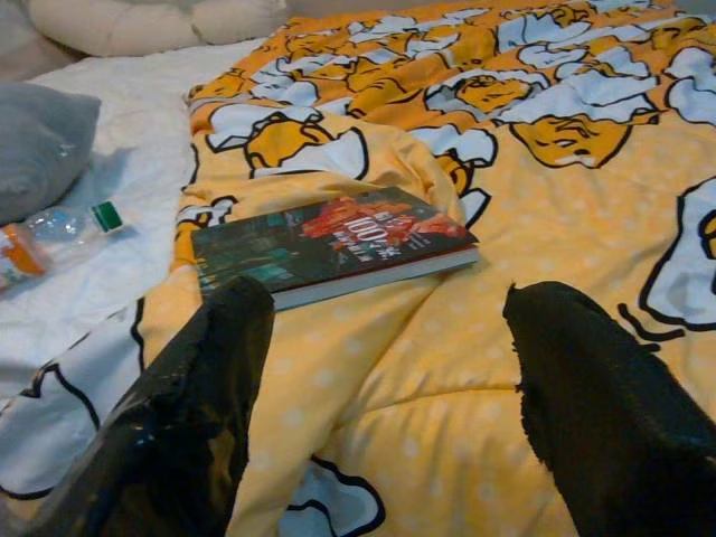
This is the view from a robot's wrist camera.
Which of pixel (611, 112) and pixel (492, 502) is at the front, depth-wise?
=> Looks like pixel (492, 502).
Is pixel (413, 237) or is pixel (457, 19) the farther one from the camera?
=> Pixel (457, 19) is farther.
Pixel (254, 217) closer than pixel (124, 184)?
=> yes
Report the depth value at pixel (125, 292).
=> Its depth is about 0.423 m.
